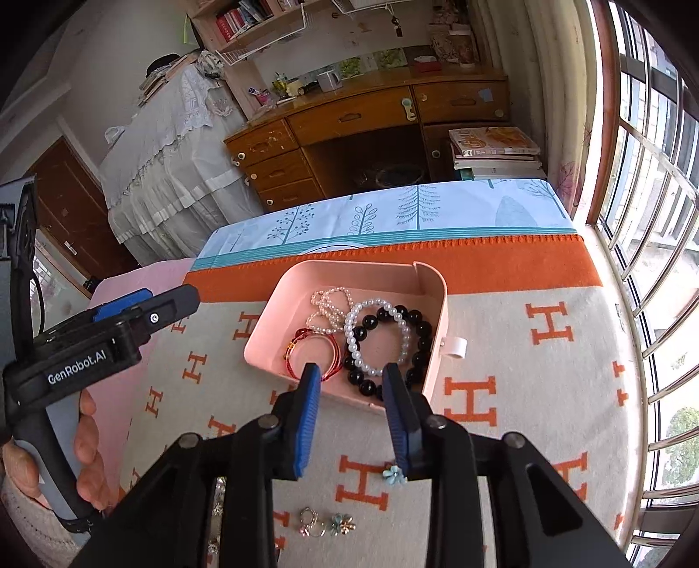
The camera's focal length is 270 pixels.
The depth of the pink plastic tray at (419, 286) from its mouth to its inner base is 42 millimetres.
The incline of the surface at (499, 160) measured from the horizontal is 83°.
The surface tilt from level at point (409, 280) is 87°.
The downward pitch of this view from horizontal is 47°.
